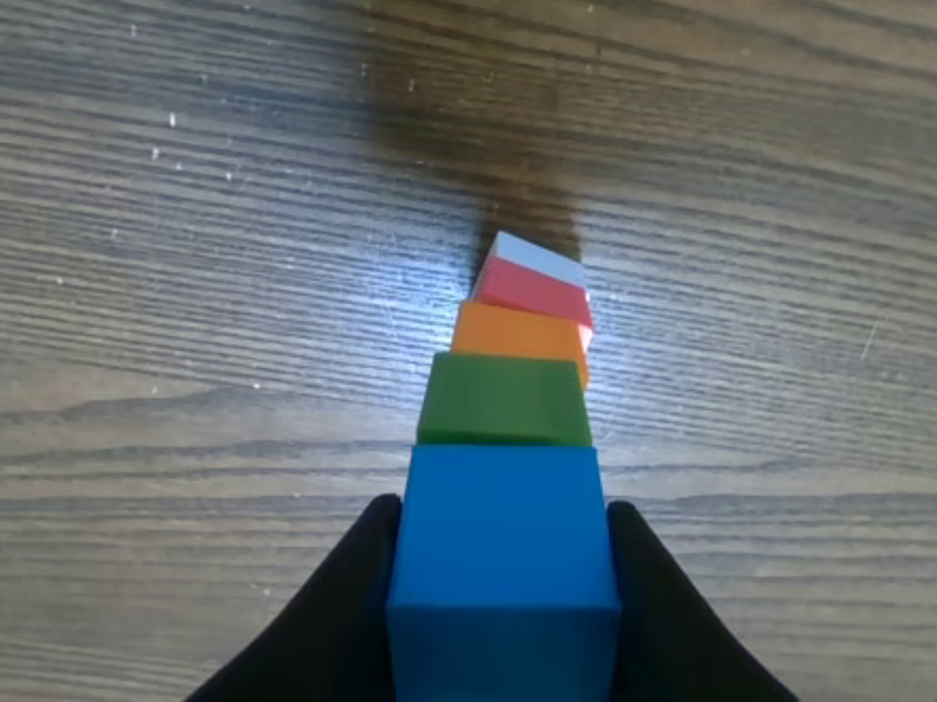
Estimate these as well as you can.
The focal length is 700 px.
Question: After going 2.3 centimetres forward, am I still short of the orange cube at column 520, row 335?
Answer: yes

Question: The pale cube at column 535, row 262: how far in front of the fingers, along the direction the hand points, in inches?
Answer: 3.8

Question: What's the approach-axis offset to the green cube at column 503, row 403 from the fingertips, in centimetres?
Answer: 2.0

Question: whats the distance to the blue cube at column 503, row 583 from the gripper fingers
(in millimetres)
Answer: 21

